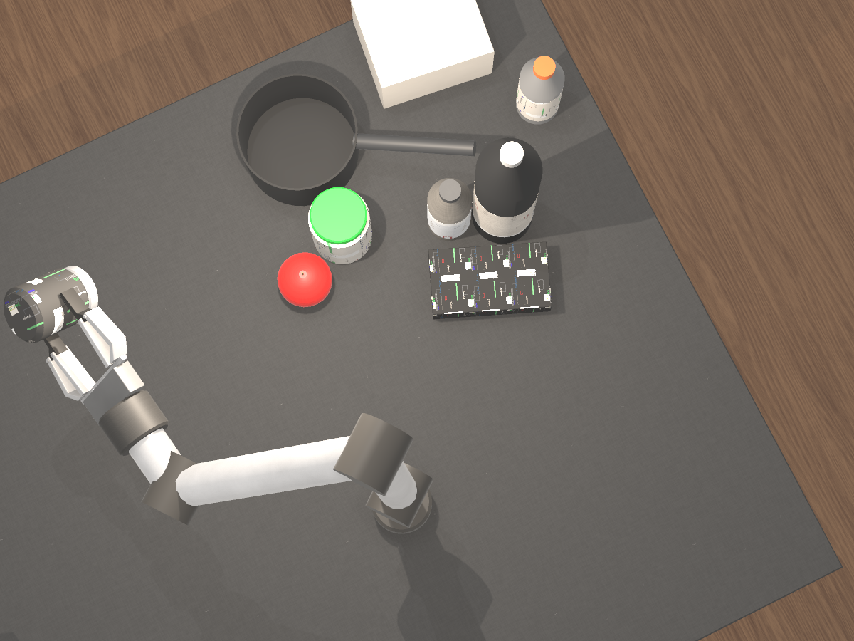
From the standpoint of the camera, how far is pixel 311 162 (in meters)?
2.480

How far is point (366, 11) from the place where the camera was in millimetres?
2427

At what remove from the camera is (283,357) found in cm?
243.1

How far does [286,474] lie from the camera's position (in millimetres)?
1923

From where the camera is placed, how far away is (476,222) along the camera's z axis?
7.968 ft

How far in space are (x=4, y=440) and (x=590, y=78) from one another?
1.361 metres

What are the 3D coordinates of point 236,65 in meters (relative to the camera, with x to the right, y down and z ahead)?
(-0.359, -0.481, 3.224)

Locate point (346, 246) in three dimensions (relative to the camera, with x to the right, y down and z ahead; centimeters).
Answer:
(-11.1, -10.1, 235.1)

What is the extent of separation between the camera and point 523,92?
239.6 cm

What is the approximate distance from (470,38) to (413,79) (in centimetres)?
9.9

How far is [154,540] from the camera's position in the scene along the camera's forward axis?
7.817 feet

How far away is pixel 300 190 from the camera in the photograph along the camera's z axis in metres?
2.380

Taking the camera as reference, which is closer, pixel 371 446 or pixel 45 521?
pixel 371 446

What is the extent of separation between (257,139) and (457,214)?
1.128 feet

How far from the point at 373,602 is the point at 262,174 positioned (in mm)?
632

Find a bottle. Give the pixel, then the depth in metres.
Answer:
(449, 209), 2.330 metres

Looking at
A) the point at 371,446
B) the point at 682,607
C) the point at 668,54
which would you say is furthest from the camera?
the point at 668,54

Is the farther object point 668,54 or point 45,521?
point 668,54

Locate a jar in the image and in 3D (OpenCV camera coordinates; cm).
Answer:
(340, 225), at (-11.8, -13.0, 233.7)
